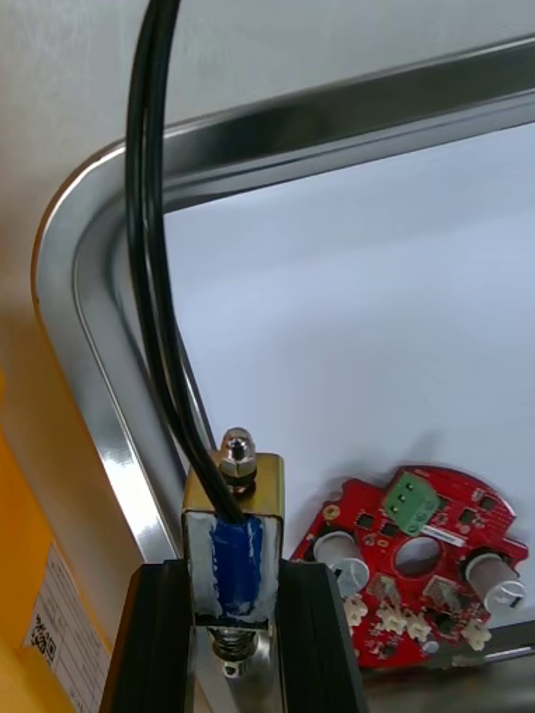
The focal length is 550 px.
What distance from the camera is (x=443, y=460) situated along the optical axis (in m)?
0.204

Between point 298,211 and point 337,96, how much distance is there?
4.3cm

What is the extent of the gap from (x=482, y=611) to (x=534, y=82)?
0.198 meters

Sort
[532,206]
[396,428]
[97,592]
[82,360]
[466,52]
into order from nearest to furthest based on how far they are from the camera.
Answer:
1. [466,52]
2. [82,360]
3. [532,206]
4. [396,428]
5. [97,592]

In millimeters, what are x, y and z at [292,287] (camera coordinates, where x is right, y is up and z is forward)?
(7, 21, 166)

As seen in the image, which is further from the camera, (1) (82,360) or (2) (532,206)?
(2) (532,206)

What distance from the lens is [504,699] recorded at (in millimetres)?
237

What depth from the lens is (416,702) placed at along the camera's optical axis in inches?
9.47

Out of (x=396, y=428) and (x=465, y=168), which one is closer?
(x=465, y=168)

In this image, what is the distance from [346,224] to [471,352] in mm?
62

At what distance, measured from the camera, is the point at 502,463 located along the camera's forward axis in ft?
0.679

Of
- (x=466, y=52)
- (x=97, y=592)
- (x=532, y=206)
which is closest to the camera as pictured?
(x=466, y=52)

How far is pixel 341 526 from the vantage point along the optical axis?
20.4cm

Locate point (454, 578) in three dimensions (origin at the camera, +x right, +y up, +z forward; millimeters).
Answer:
(72, -85, 222)

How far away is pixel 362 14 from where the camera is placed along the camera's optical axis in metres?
0.135

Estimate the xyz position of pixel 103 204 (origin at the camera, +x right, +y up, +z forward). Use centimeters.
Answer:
(-3.8, 3.5, 12.3)

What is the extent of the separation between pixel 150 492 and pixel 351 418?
0.233 feet

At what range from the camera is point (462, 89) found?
0.117 meters

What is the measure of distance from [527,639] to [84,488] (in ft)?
0.649

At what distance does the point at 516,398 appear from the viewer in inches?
7.63

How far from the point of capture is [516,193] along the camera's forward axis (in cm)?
16.0

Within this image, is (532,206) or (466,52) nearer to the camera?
(466,52)
